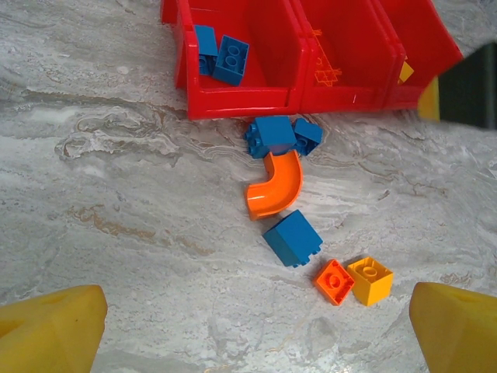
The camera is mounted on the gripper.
If you stuck a marker halfway between the yellow-orange brick at (370,280) and the blue cube at (294,237), which side of the marker would the blue cube at (294,237) be on, left or right?
Answer: left
Suppose a pointer is wrongly resting on the yellow-orange brick at (370,280) instead of the blue cube at (294,237). To fix it, should it slide right or left in the picture?
Answer: left
Would pushing the red-orange brick at (335,280) toward the gripper mean moving it rightward in the camera's view?
Answer: no
Suppose the red-orange brick at (335,280) was the goal and the gripper had been traveling to the left as the camera sees it. Has it stopped short or overshot?
Answer: overshot
